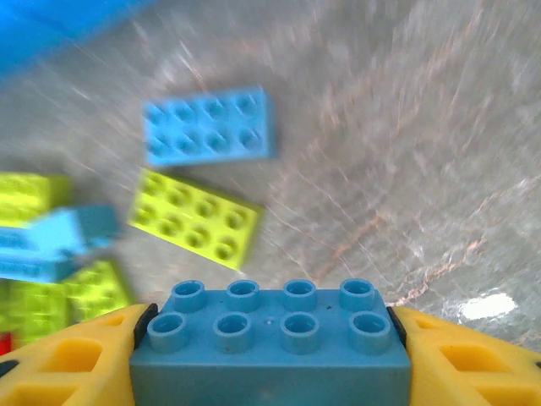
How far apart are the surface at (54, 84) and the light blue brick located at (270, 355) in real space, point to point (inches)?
approx. 8.7 inches
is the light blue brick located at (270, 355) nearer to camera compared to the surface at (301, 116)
yes
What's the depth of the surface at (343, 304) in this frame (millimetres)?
approx. 81 millimetres
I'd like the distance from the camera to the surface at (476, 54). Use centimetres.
approx. 14.9 centimetres
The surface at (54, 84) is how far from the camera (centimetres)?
approx. 20.5 centimetres
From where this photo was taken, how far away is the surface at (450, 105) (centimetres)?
approx. 15.3 centimetres
